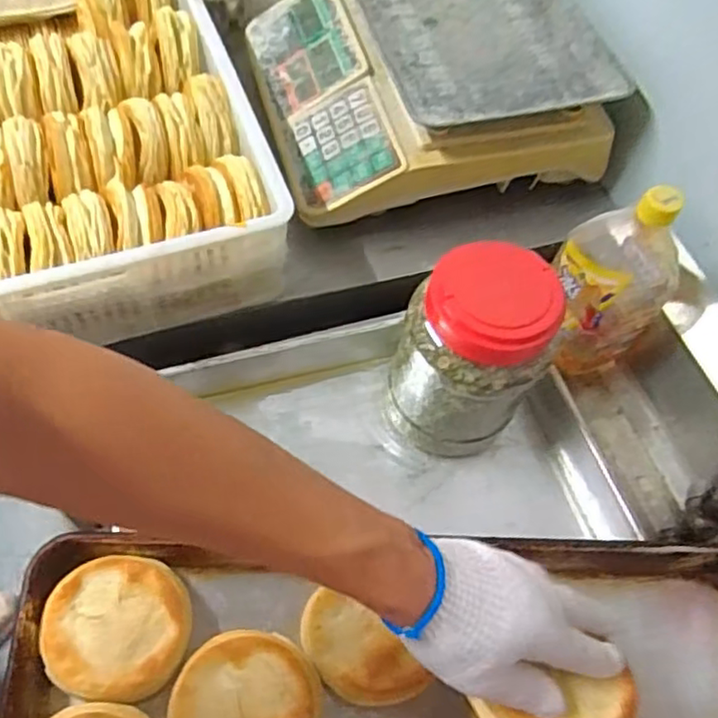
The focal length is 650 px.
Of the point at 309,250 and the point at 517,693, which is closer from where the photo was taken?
the point at 517,693

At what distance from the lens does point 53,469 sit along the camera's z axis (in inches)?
10.79

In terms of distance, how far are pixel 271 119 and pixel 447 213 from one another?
0.785 feet

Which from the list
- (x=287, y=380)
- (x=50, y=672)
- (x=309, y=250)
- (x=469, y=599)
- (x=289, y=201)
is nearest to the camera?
(x=469, y=599)

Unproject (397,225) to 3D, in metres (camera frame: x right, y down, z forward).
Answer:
(0.039, -0.147, 0.781)

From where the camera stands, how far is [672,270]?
665mm

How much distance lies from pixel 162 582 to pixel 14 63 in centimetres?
57.9

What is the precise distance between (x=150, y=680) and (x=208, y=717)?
0.165 ft

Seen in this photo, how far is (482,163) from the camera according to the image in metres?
0.75

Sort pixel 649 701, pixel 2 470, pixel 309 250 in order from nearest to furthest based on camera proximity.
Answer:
pixel 2 470
pixel 649 701
pixel 309 250

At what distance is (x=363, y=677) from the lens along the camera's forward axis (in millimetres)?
458

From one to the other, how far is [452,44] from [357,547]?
0.65 meters

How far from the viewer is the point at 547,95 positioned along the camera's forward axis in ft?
2.52

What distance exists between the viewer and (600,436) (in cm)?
71.9

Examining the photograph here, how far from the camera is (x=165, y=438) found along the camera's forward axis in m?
0.29

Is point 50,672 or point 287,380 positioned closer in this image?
point 50,672

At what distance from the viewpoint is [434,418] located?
61.4cm

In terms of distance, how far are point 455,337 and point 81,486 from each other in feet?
1.11

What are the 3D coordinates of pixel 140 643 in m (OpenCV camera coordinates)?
(-0.164, 0.214, 0.447)

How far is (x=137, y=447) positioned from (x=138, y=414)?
1.6 cm

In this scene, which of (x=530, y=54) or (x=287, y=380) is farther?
(x=530, y=54)

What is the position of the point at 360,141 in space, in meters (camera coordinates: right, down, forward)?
(-0.004, -0.230, 0.743)

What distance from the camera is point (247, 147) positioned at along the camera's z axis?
0.67m
